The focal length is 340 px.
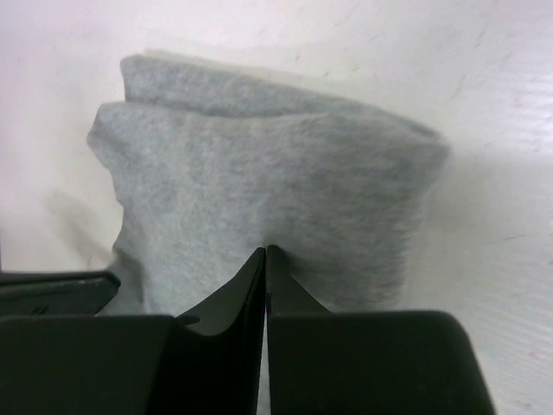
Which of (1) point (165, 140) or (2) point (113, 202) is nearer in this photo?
(1) point (165, 140)

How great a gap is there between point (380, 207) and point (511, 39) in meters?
0.071

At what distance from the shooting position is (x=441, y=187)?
0.131 m

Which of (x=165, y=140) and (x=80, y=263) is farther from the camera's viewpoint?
(x=80, y=263)

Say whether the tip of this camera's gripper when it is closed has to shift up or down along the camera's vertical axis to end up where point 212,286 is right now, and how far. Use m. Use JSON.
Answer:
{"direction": "down", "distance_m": 0.024}

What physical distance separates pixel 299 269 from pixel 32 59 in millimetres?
394

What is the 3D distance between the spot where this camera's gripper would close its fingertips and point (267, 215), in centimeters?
1.9

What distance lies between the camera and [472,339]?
0.426 feet

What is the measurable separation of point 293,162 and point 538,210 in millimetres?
90

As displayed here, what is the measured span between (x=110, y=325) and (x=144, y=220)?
8.11 inches

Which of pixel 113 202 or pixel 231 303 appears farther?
pixel 113 202

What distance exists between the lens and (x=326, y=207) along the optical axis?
0.460ft

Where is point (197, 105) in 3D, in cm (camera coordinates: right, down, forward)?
(-4.5, -5.9, 19.0)

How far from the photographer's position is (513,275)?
120 millimetres

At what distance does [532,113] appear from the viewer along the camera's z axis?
112mm

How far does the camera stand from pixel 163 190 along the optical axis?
0.207 meters

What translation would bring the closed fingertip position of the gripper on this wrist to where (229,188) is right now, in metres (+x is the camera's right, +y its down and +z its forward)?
(-0.019, -0.030, 0.021)

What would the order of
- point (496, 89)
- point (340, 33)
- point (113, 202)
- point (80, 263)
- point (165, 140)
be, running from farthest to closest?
point (80, 263)
point (113, 202)
point (165, 140)
point (340, 33)
point (496, 89)

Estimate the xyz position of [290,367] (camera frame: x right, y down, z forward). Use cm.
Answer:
(0.1, 1.4, 3.1)

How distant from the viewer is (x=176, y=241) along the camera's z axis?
0.206 meters

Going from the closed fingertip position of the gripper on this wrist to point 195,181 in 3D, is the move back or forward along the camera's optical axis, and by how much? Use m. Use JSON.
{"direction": "forward", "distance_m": 0.036}

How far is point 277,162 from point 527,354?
11.8cm

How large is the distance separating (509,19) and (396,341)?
13.0cm

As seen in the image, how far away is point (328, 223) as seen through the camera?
14.0cm

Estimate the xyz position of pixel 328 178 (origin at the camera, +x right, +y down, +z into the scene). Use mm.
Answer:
(20, -13, 137)

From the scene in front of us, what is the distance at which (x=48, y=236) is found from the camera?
0.386 metres

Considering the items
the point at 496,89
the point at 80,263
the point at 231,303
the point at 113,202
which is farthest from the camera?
the point at 80,263
